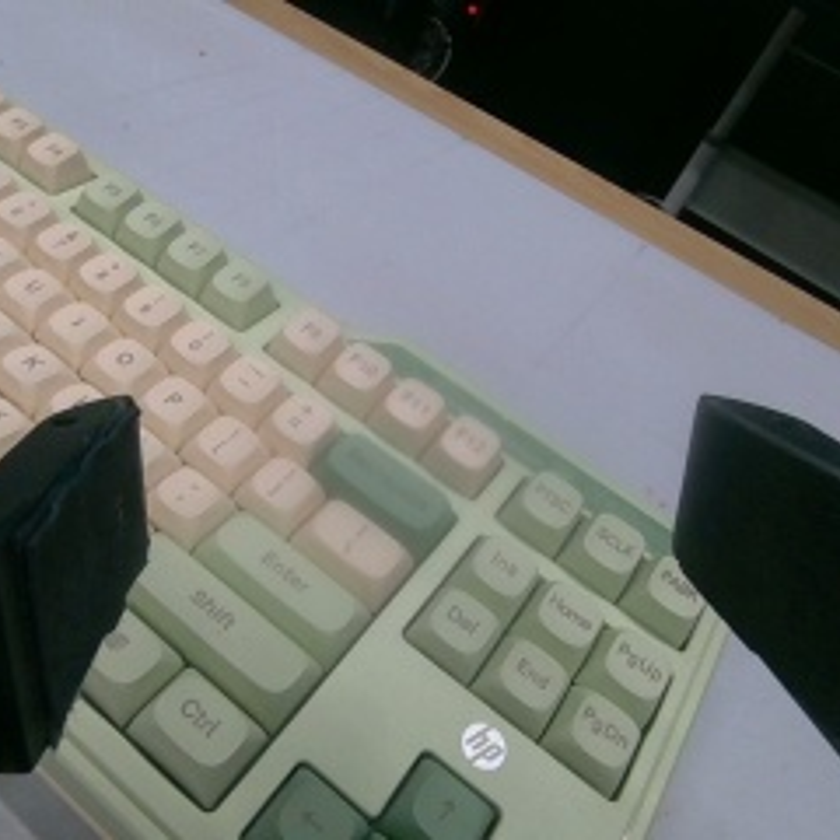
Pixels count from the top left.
**To get the keyboard located at (407, 659) over to the Ctrl key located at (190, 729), would it have to go right or left in the image?
1. left 2. right**
1

**Robot gripper fingers open to 5 cm: is the Ctrl key narrow enough to fit between them?
1. No 2. Yes**
2

